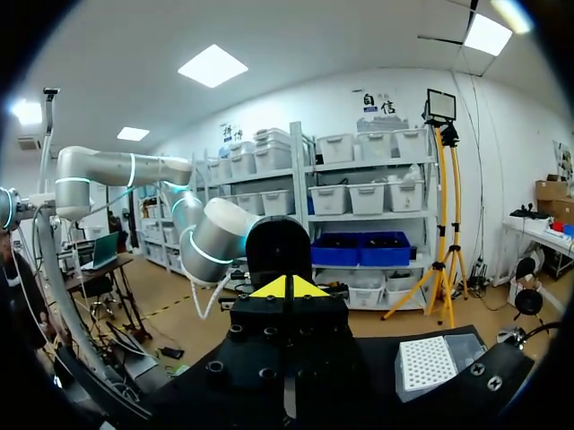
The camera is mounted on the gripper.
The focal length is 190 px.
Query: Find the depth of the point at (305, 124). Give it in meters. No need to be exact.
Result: 2.09 meters
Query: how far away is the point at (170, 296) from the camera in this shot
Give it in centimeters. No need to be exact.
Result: 191 centimeters
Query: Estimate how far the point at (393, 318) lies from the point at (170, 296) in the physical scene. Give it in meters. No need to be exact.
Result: 2.54 meters
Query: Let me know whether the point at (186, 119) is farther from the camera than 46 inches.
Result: yes
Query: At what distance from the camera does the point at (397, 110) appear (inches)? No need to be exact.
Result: 64 inches
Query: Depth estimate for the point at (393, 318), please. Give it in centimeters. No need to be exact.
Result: 127 centimeters
